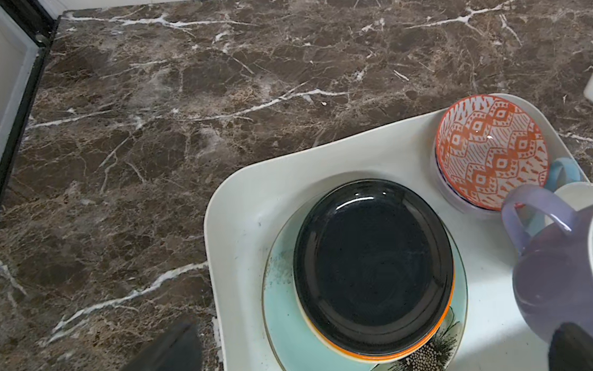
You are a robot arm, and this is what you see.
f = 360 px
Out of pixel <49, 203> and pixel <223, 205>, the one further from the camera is pixel <49, 203>.
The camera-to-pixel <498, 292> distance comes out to 351 mm.
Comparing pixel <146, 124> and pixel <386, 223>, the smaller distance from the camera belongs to pixel <386, 223>.
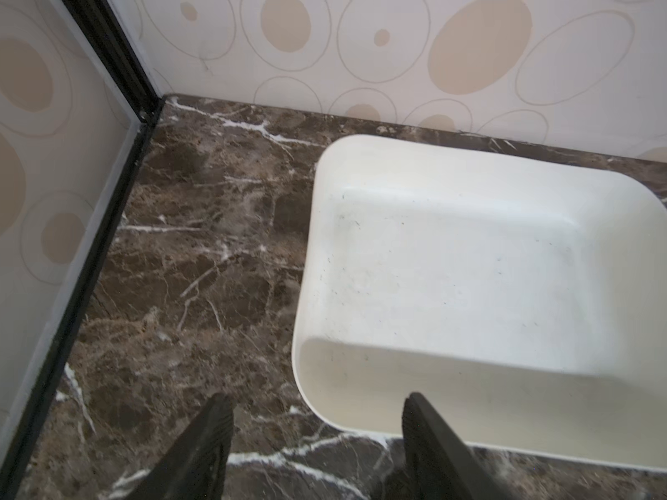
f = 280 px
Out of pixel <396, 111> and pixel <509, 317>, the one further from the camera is pixel <396, 111>.
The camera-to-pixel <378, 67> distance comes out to 360 mm.
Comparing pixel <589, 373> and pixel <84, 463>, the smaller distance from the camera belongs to pixel <84, 463>.
